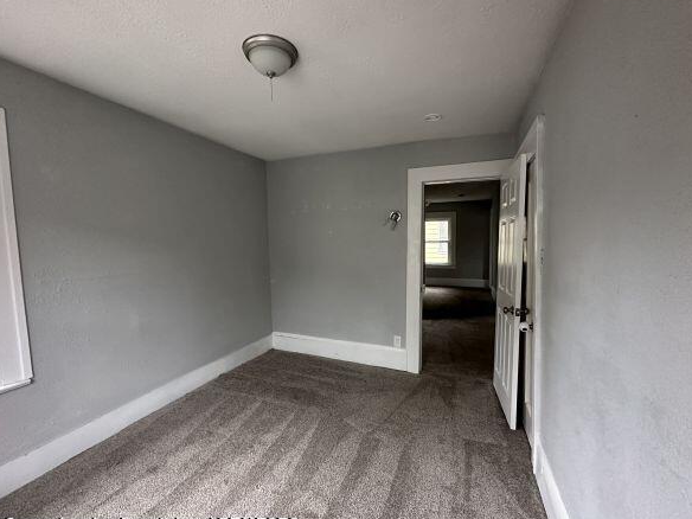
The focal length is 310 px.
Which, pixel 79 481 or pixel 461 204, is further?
pixel 461 204

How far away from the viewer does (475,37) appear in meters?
1.51

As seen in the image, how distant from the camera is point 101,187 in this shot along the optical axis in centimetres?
205

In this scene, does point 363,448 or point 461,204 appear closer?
point 363,448

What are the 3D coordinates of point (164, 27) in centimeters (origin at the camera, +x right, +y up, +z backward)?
(-81, 103, -139)

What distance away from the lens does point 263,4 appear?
4.16 feet

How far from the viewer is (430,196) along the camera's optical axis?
6.99 meters

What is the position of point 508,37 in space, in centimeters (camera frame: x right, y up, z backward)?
(76, 104, -151)

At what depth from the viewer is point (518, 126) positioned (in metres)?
2.59

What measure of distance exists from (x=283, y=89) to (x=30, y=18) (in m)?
1.16

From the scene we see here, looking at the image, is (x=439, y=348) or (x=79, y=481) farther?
(x=439, y=348)

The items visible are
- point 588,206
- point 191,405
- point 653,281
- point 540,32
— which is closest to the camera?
point 653,281

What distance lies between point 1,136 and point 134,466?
196cm

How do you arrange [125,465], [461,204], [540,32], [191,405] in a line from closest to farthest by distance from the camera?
[540,32] → [125,465] → [191,405] → [461,204]

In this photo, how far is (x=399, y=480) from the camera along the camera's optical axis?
1.73 meters

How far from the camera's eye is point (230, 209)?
3161 millimetres

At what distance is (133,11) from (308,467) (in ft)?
7.93

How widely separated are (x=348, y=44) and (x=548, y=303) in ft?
5.46

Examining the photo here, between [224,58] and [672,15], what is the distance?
1.71m

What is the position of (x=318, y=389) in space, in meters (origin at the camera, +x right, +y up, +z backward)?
(-0.26, -1.18, -2.80)

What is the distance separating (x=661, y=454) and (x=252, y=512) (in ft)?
5.36

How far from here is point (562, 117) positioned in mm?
1464

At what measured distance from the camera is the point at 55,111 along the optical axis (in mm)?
1812
